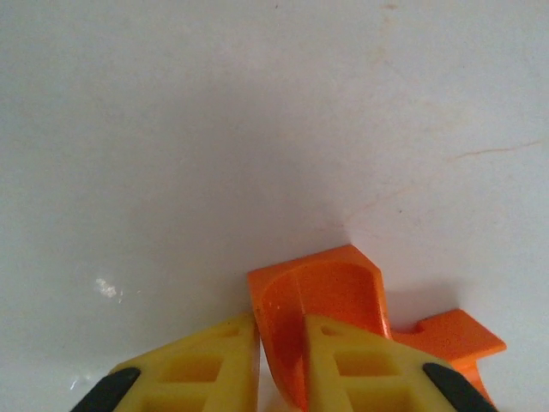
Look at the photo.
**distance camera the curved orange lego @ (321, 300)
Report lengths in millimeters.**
90 millimeters

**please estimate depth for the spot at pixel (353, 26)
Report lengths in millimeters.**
84 millimeters

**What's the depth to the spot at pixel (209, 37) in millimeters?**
80 millimeters

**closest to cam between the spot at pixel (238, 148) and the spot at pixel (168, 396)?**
the spot at pixel (168, 396)

